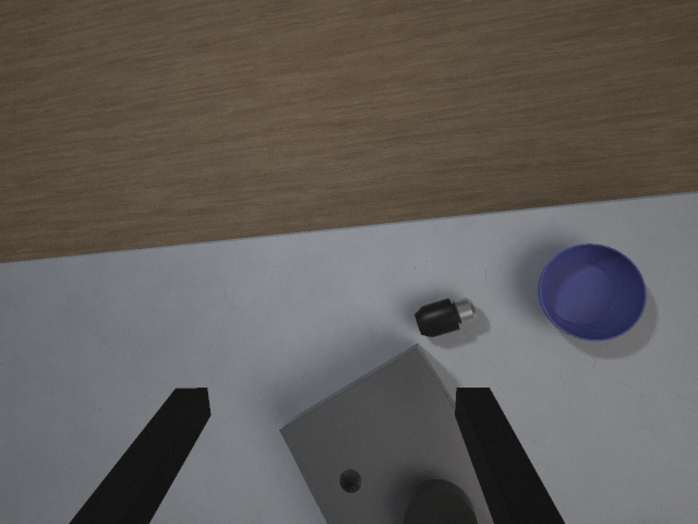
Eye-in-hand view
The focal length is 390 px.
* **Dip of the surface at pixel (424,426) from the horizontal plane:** 0 degrees
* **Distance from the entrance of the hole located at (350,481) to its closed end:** 1.4 cm
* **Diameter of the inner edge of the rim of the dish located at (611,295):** 6.1 cm
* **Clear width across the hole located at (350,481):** 1.4 cm
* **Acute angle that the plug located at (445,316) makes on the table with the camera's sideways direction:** 17 degrees
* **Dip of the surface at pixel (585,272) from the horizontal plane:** 0 degrees
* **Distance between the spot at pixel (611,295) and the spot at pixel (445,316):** 11.6 cm
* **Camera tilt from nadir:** 13 degrees
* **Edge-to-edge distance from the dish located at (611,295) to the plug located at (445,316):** 4.2 cm
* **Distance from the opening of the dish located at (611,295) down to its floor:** 2.0 cm
